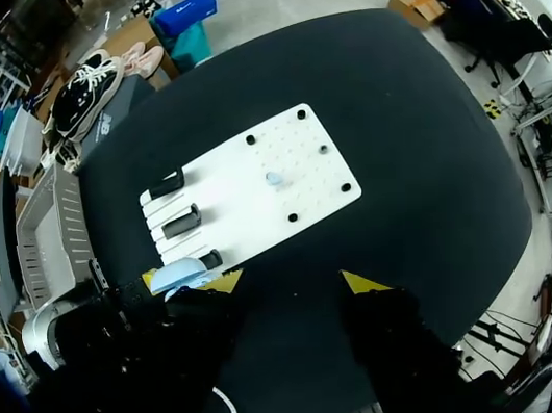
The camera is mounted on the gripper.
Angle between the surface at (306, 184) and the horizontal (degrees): 0
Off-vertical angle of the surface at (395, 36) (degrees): 90
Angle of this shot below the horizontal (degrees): 84
